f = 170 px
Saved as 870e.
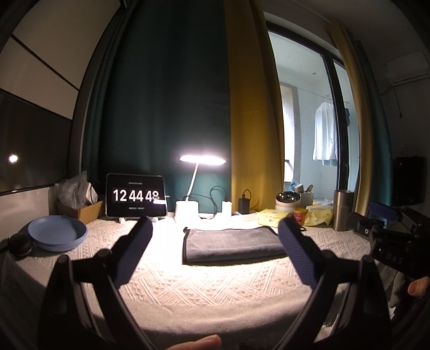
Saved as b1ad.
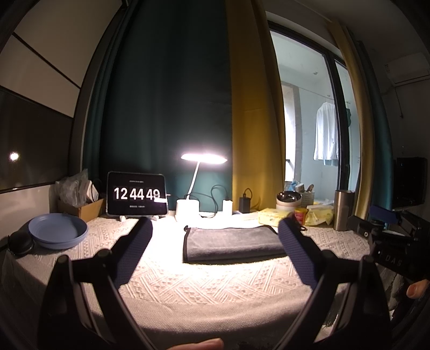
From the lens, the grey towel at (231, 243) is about 427 mm away.
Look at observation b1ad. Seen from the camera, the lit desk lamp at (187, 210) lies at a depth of 640 mm.
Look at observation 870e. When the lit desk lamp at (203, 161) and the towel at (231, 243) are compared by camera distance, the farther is the lit desk lamp.
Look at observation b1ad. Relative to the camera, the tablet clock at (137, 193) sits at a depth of 598 mm.
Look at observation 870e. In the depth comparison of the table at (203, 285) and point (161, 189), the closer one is the table at (203, 285).
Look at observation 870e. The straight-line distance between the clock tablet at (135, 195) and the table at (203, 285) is 460 mm.
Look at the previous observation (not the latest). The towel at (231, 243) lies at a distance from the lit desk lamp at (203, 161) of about 288 mm.
